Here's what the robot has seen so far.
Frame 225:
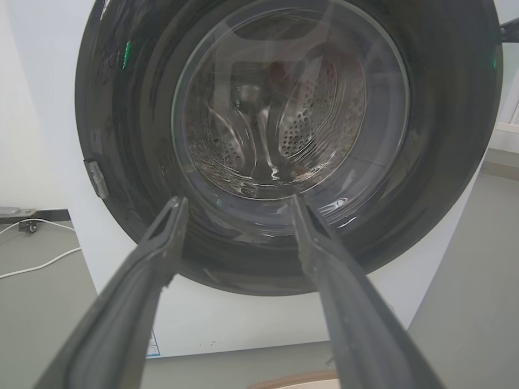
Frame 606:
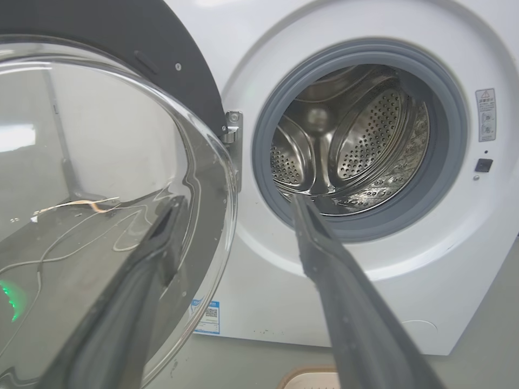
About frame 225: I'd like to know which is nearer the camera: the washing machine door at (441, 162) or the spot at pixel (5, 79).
The washing machine door at (441, 162)

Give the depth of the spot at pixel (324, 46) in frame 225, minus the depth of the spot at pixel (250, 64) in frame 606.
-7.3 cm

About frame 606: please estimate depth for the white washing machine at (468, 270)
51.2 cm

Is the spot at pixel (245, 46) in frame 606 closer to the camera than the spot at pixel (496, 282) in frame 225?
Yep

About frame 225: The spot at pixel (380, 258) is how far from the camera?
41.4 cm

